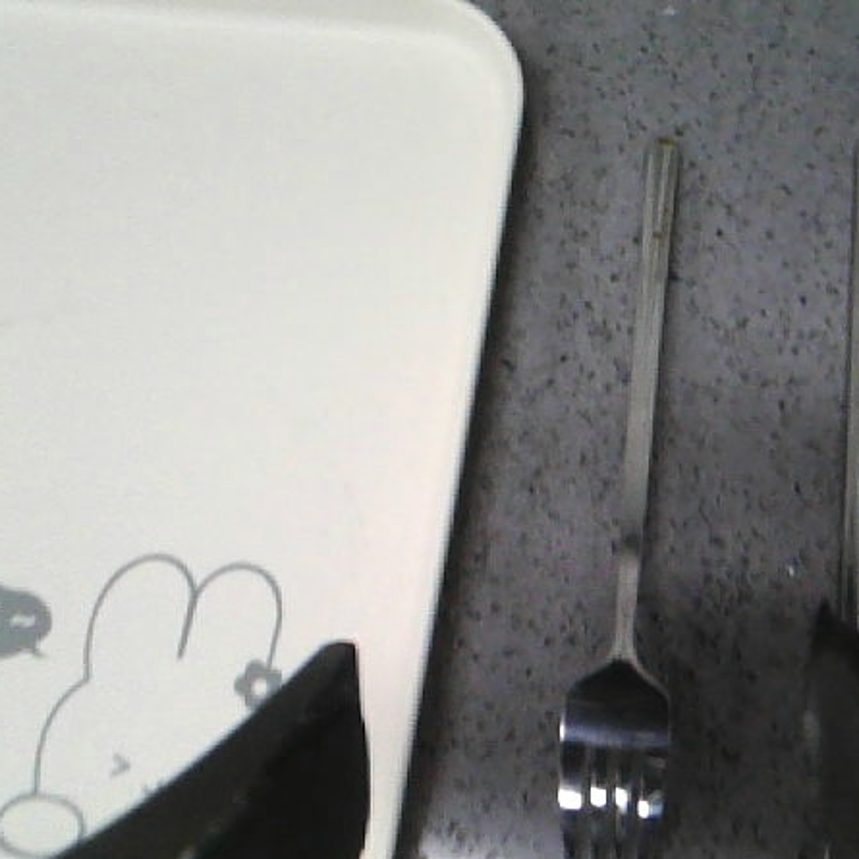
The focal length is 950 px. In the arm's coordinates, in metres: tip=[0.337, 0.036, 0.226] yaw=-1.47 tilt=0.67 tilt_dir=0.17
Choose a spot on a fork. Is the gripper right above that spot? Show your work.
Fork: pixel (616, 713)
Spot straight below the gripper: (619, 722)
Error right in the image ≈ -0.001 m
Error up in the image ≈ 0.002 m
Image right, in the arm's axes = (cos(yaw), sin(yaw)) = (cos(-1.47), sin(-1.47)) = (0.101, -0.995)
Image up, in the arm's axes = (-sin(yaw), cos(yaw)) = (0.995, 0.101)
Move = error right × image right + error up × image up = -0.001 × (0.101, -0.995) + 0.002 × (0.995, 0.101) = (0.002, 0.001) m
New position = tip + move = (0.337, 0.036) + (0.002, 0.001) = (0.339, 0.037) m
Distance to move = √(0.002² + 0.001²) = 0.002 m
Lined up (within 0.02 m)? 0.002 < 0.02, so yes
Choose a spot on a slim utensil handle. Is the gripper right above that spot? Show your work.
Slim utensil handle: pixel (663, 155)
Spot straight below the gripper: (619, 722)
Error right in the image ≈ 0.017 m
Error up in the image ≈ 0.148 m
Image right, in the arm's axes = (cos(yaw), sin(yaw)) = (cos(-1.47), sin(-1.47)) = (0.101, -0.995)
Image up, in the arm's axes = (-sin(yaw), cos(yaw)) = (0.995, 0.101)
Move = error right × image right + error up × image up = 0.017 × (0.101, -0.995) + 0.148 × (0.995, 0.101) = (0.149, -0.002) m
New position = tip + move = (0.337, 0.036) + (0.149, -0.002) = (0.486, 0.034) m
Distance to move = √(0.149² + (-0.002)²) = 0.149 m
Lined up (within 0.02 m)? 0.149 ≥ 0.02, so no
